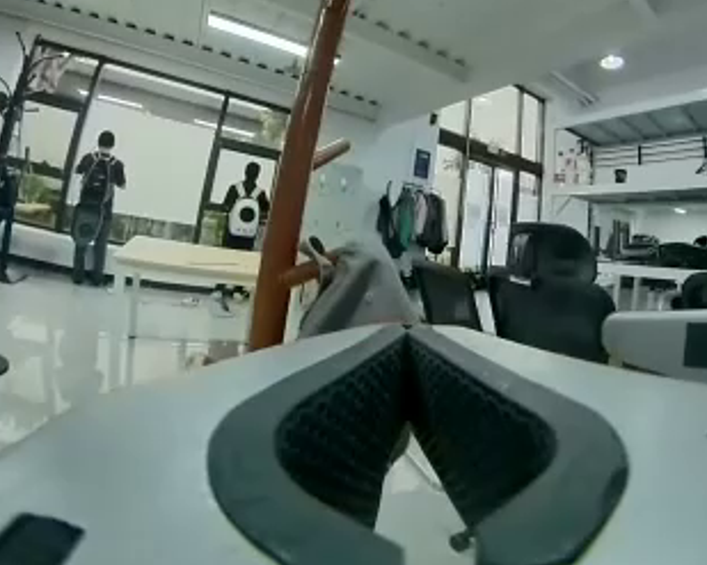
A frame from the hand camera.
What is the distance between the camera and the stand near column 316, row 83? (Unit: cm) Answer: 29.6
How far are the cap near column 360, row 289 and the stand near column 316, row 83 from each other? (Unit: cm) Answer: 20.3
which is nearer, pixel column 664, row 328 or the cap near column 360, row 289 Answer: pixel column 664, row 328
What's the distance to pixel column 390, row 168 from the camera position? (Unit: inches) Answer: 176.6
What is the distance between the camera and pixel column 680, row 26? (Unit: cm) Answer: 124.9
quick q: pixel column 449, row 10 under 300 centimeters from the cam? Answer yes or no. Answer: Yes.
